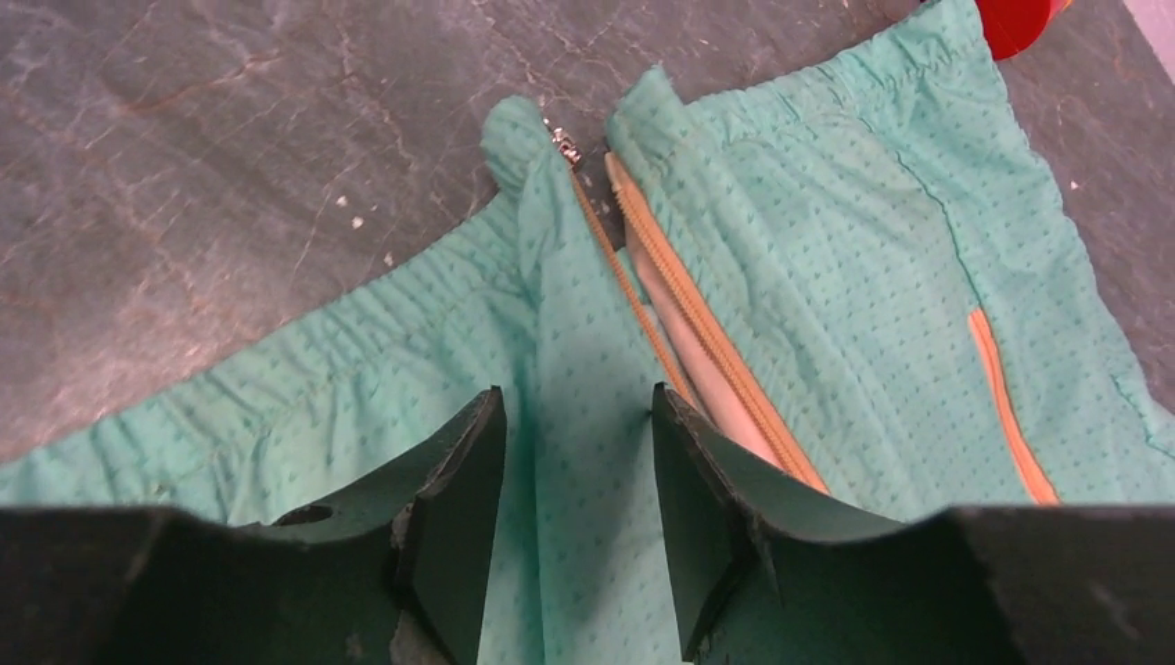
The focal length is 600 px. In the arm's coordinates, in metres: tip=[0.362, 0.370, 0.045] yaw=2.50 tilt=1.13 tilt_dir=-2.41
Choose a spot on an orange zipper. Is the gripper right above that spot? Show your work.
Orange zipper: pixel (1038, 485)
Spot straight below the gripper: (578, 401)
Error right in the image: about 0.198 m
Error up in the image: about -0.026 m
Image right, in the arm's axes = (cos(yaw), sin(yaw)) = (cos(2.50), sin(2.50)) = (-0.801, 0.598)
Image up, in the arm's axes = (-sin(yaw), cos(yaw)) = (-0.598, -0.801)
Move = error right * image right + error up * image up = 0.198 * (-0.801, 0.598) + (-0.026) * (-0.598, -0.801) = (-0.143, 0.139) m
Goal = tip + move = (0.362, 0.370) + (-0.143, 0.139) = (0.219, 0.509) m
Distance to move = sqrt((-0.143)^2 + 0.139^2) = 0.199 m
Lined up (within 0.02 m)? 0.199 >= 0.02, so no
